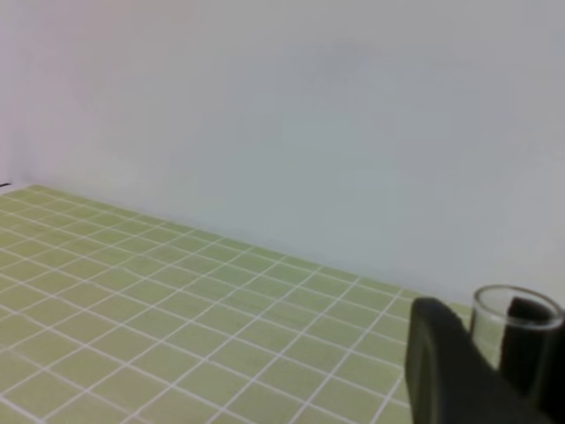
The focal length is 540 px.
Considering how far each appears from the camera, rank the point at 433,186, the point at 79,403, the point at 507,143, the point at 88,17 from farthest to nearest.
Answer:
the point at 88,17 > the point at 433,186 > the point at 507,143 > the point at 79,403

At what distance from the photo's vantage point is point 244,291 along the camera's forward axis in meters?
0.545

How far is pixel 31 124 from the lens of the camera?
0.824m

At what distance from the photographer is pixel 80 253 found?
2.022 feet

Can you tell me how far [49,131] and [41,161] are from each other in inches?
2.28

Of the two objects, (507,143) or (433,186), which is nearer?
(507,143)

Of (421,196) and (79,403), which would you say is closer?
(79,403)

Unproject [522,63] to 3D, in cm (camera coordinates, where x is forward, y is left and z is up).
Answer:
(45.9, -21.1, 13.9)

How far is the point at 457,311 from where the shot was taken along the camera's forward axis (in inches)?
20.89

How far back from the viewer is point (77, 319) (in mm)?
486

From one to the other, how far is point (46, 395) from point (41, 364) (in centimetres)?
4.0

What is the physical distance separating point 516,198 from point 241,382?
0.297m

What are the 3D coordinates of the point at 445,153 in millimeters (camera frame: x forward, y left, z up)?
(515, -165, 70)

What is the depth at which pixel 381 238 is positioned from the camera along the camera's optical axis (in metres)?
0.575

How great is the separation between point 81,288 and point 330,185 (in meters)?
0.280

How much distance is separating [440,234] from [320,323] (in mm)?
155

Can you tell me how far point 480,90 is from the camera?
48.2cm

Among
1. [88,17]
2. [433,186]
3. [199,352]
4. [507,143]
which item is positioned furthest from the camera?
[88,17]

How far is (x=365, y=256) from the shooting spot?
0.592m

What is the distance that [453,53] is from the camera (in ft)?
1.588

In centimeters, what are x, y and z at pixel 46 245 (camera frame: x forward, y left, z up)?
(63.8, 26.7, -2.2)

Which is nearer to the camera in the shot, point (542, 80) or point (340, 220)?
point (542, 80)
